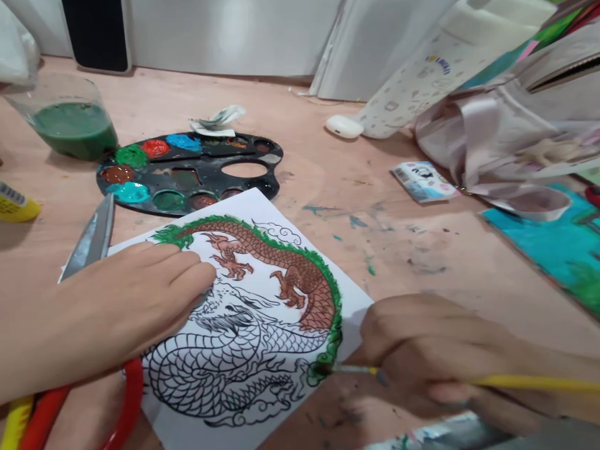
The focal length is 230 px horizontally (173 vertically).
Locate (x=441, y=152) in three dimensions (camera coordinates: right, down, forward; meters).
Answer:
(0.190, -0.140, 0.396)

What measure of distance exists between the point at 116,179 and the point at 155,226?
7.6 centimetres

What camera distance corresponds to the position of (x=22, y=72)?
16.1 cm

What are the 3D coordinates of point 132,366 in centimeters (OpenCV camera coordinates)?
(-10.6, 12.3, 13.0)

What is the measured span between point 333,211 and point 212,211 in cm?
14.1

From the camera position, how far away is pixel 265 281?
8.16 inches

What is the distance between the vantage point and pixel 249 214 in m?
0.228

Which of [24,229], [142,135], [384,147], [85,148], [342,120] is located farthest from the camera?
[384,147]

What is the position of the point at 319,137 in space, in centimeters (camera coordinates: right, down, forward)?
(2.6, -17.0, 34.9)

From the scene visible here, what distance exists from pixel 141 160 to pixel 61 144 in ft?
0.238

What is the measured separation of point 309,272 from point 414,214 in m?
0.187

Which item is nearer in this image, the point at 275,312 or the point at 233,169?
the point at 275,312

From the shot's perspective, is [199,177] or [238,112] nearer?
[199,177]

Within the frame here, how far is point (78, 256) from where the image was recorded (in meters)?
0.134

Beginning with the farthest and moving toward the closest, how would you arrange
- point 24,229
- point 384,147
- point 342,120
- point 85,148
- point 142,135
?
point 384,147, point 342,120, point 142,135, point 85,148, point 24,229

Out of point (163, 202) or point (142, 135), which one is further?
point (142, 135)

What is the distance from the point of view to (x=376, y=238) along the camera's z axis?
293 millimetres

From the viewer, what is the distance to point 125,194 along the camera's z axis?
0.176m

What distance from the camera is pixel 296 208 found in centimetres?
26.4

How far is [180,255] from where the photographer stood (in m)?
0.154

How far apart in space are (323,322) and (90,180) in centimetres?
27.6

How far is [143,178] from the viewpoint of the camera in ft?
0.625

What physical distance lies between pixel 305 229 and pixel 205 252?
11.1 centimetres
